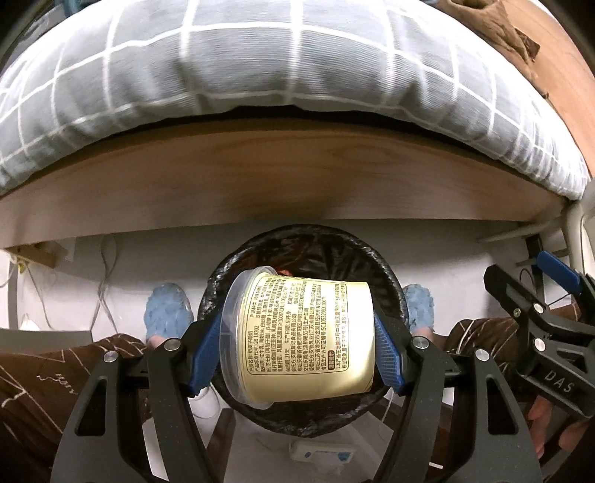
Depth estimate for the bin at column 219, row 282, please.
That's 10.4 in.
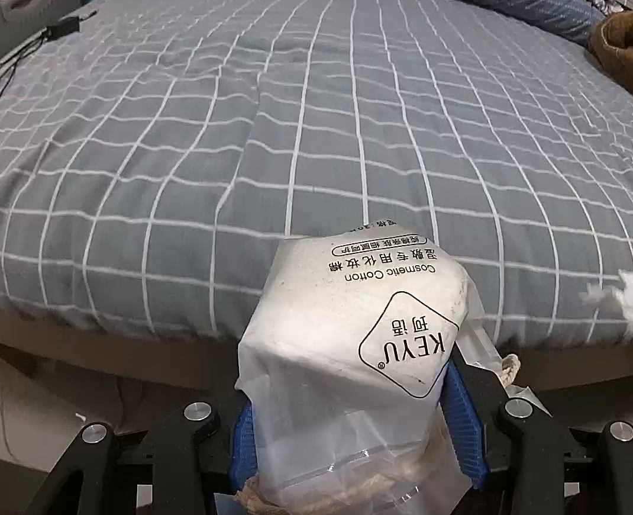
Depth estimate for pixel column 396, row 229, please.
That's 4.7 in.
